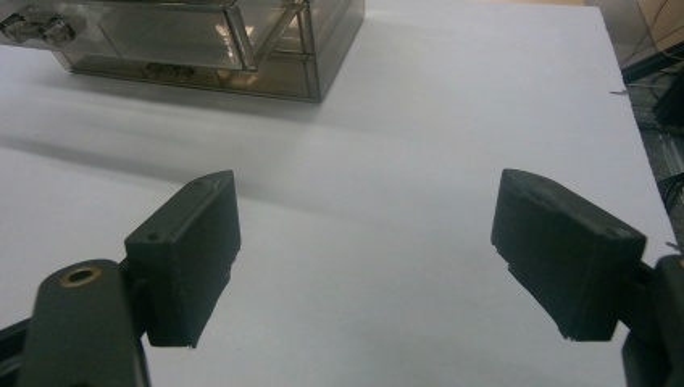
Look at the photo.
distance from camera to the point at (396, 205): 19.7 cm.
the point at (184, 120) distance from lens: 25.4 cm.
measured depth of the point at (429, 197): 19.9 cm.
direct distance the point at (429, 197)–the point at (344, 250): 5.8 cm.
